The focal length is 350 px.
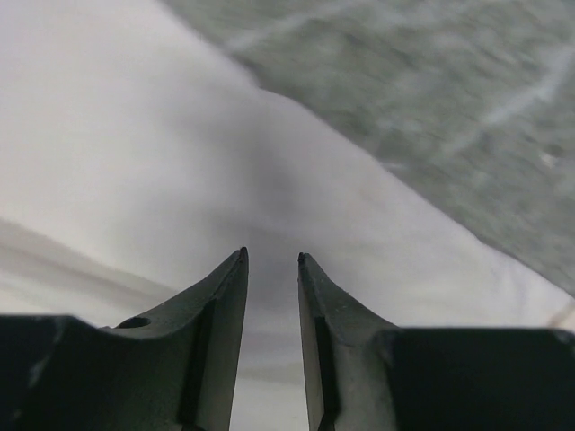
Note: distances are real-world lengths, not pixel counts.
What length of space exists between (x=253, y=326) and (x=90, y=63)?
14.4 cm

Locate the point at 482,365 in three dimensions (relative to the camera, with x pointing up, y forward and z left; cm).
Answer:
(-1.3, 3.1, -1.8)

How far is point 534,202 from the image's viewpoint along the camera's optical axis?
0.212m

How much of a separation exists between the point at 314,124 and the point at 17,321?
0.466ft

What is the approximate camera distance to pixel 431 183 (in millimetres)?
188

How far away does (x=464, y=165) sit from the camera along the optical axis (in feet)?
0.621

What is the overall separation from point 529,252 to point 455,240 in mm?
63

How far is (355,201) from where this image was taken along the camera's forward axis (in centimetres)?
18.0

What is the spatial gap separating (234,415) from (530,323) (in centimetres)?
21.7

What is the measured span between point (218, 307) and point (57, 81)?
0.107 metres

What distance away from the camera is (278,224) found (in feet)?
0.571

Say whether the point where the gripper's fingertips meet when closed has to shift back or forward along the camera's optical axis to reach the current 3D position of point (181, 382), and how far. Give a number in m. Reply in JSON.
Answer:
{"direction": "back", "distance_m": 0.090}

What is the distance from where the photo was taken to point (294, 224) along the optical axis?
17.6cm

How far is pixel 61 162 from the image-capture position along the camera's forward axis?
0.454 ft

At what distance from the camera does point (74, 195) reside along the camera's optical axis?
14.4 centimetres

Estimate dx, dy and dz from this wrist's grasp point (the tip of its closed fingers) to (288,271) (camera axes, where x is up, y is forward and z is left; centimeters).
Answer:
(-1.1, 3.6, -0.7)

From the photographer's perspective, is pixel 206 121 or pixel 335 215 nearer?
pixel 206 121

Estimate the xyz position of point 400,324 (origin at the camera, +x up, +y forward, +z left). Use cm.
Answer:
(-6.7, 22.0, -7.2)

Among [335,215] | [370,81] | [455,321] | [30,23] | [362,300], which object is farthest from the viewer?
[455,321]

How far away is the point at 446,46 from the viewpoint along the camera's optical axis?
162 millimetres

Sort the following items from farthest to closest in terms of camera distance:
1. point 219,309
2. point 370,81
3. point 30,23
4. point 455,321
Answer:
point 455,321, point 370,81, point 30,23, point 219,309

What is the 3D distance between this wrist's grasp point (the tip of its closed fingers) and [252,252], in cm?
2.9

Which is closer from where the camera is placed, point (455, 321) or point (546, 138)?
point (546, 138)

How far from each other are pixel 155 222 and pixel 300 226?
0.225 ft

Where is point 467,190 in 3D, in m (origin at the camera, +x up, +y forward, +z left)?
(0.015, 0.196, -0.102)

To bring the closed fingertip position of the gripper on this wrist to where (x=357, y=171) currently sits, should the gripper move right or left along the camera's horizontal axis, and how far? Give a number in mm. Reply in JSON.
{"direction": "right", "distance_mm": 41}
